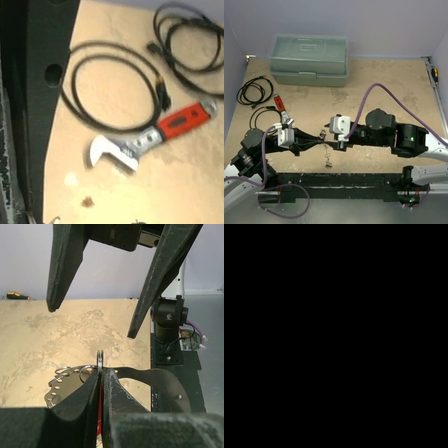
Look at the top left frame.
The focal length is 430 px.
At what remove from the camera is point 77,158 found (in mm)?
572

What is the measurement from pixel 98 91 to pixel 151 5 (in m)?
0.252

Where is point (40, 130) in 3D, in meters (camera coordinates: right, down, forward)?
(-0.031, 0.008, 0.182)

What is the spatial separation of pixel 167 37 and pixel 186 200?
11.89 inches

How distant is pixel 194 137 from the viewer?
674mm

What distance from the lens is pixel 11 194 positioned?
0.179 m

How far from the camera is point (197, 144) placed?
2.195ft

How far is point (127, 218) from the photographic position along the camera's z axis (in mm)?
552

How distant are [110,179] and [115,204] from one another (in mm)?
35

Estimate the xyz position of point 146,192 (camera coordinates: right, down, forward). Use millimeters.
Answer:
(45, 109, 584)

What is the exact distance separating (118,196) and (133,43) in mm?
287

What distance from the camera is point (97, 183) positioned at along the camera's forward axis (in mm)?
563

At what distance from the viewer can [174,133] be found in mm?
644

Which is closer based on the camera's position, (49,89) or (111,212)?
(49,89)

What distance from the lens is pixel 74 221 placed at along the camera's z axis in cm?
52.2

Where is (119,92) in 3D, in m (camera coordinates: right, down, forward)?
(0.010, -0.029, 0.665)

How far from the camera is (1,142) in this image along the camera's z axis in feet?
0.577

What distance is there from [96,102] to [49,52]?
0.464 metres
